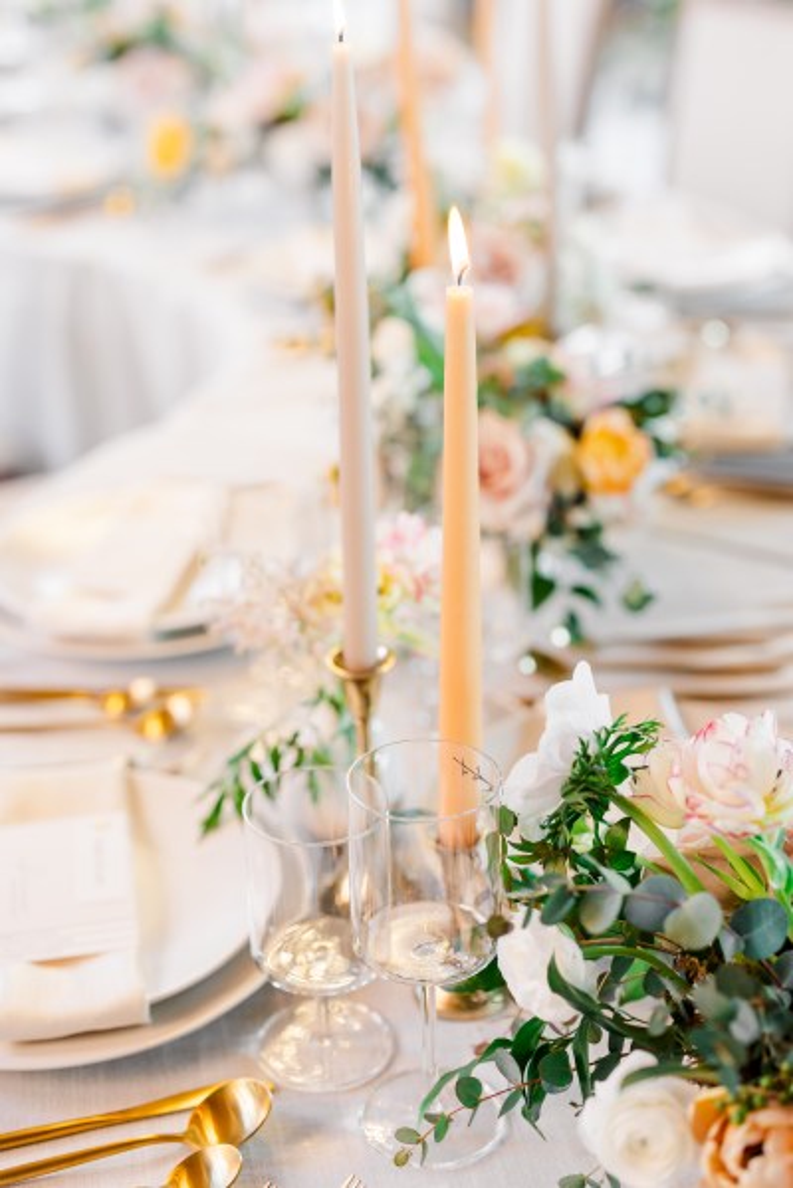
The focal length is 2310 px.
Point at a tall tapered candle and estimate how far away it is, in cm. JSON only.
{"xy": [458, 542], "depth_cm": 104.6}
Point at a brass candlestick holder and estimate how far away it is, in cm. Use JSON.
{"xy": [361, 691], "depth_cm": 113.3}
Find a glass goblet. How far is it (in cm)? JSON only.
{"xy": [425, 911], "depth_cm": 106.5}
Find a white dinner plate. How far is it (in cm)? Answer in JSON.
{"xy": [185, 885], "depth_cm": 124.2}
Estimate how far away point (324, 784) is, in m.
1.145
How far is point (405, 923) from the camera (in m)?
1.062
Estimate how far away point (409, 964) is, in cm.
104.7
